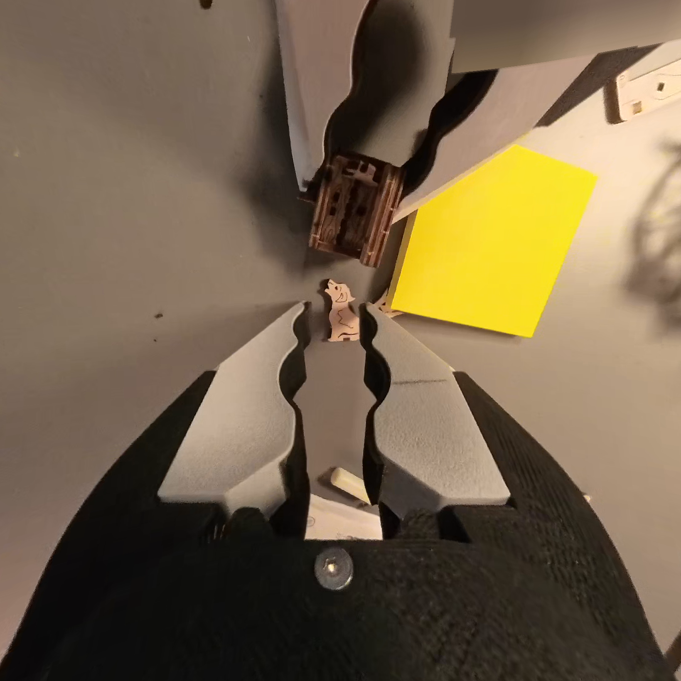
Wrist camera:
| viewer distance to the spot at 33,6 | 11cm |
| sensor-to-box at 354,209 distance | 13cm |
| the spot at 469,483 depth from viewpoint | 7cm |
| the spot at 599,124 z distance from camera | 15cm |
| more distant: the spot at 285,234 or the spot at 175,483 | The spot at 285,234 |
| d(the box at 354,209, the spot at 285,234) | 3cm |
| Euclidean the spot at 175,483–the spot at 601,152 | 21cm |
| camera range to the spot at 104,247 | 13cm |
